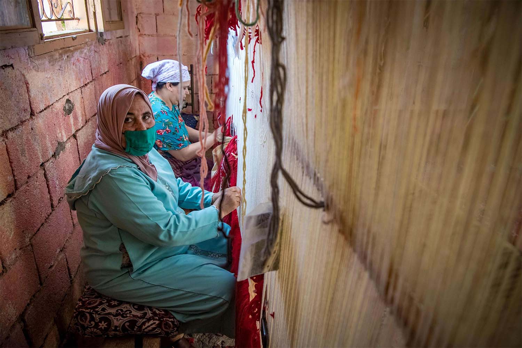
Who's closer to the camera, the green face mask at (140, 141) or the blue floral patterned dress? The green face mask.
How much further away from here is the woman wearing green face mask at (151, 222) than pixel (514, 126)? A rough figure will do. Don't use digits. Ninety-five centimetres.
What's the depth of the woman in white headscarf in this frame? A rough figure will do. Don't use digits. Two hundred forty-one centimetres.
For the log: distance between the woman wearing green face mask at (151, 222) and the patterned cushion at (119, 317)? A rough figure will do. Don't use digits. Thirty-five centimetres.
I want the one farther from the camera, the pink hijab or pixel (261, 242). The pink hijab.
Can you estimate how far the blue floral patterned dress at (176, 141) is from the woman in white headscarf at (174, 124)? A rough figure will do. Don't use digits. Ten centimetres.
